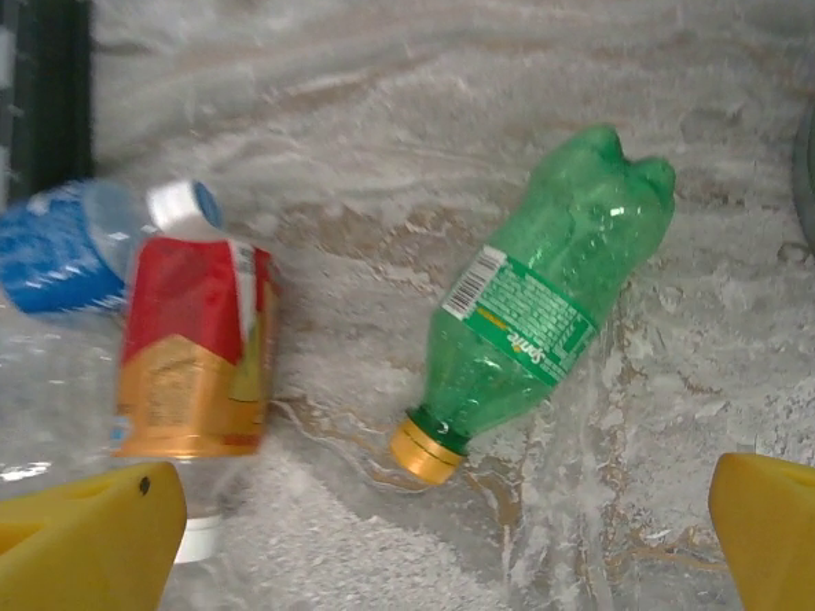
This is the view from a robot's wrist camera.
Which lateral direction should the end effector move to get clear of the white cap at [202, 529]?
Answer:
right
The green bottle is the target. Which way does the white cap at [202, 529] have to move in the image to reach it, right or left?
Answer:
right
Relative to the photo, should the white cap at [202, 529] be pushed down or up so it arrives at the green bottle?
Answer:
up
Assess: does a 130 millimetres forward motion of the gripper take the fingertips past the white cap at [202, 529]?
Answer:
yes
